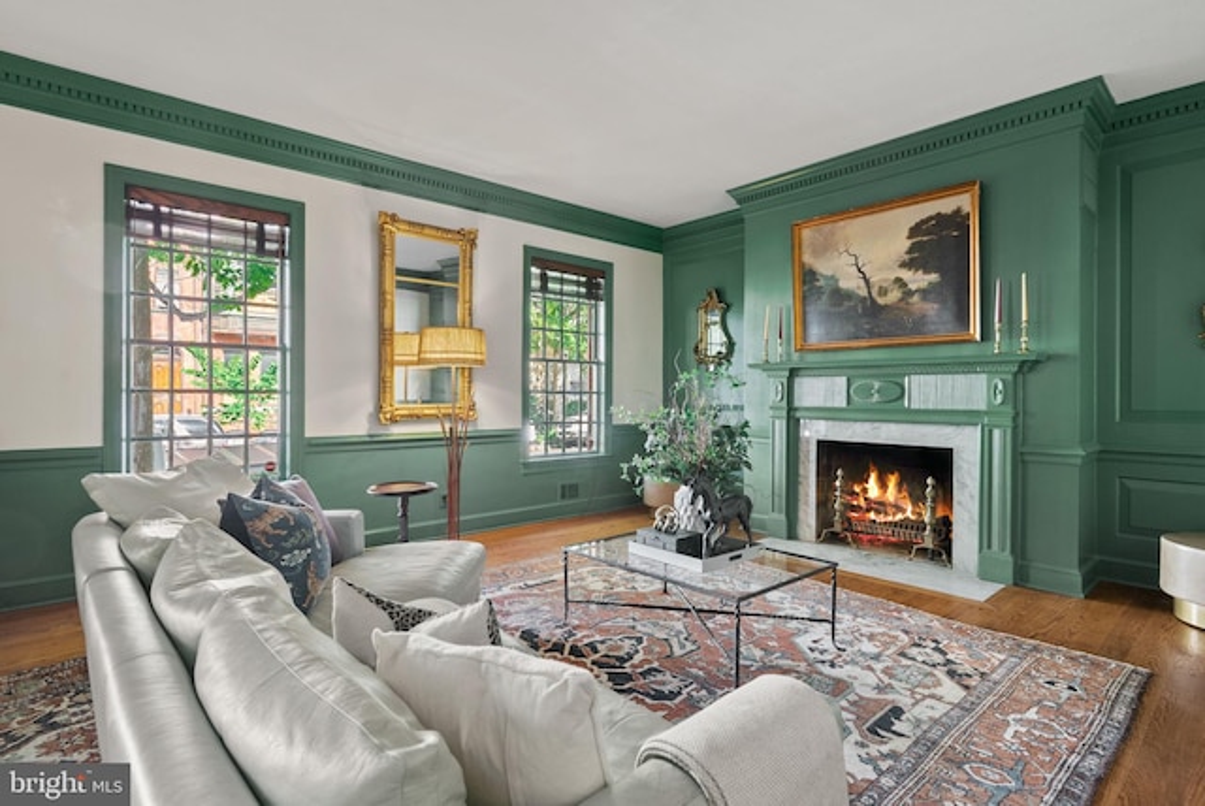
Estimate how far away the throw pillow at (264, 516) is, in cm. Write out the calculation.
Edge pixels: (233, 492), (312, 552)
Real span: about 37.2 cm
Apparent span = sqrt((312 - 233)^2 + (552 - 492)^2) = 99 px
Focal length: about 640 px
Distance = focal length * real span / apparent span = 640 * 37.2 / 99 = 240.5 cm
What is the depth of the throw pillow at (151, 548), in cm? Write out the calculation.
Edge pixels: (186, 517), (145, 588)
Real span: about 22.9 cm
Apparent span = sqrt((186 - 145)^2 + (588 - 517)^2) = 82 px
Distance = focal length * real span / apparent span = 640 * 22.9 / 82 = 178.7 cm
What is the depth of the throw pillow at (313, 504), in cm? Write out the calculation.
Edge pixels: (288, 477), (340, 559)
Real span: about 41.1 cm
Apparent span = sqrt((340 - 288)^2 + (559 - 477)^2) = 97 px
Distance = focal length * real span / apparent span = 640 * 41.1 / 97 = 271.2 cm
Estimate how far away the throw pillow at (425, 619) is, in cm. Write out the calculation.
Edge pixels: (331, 618), (501, 644)
Real span: about 35.0 cm
Apparent span = sqrt((501 - 331)^2 + (644 - 618)^2) = 172 px
Distance = focal length * real span / apparent span = 640 * 35.0 / 172 = 130.2 cm
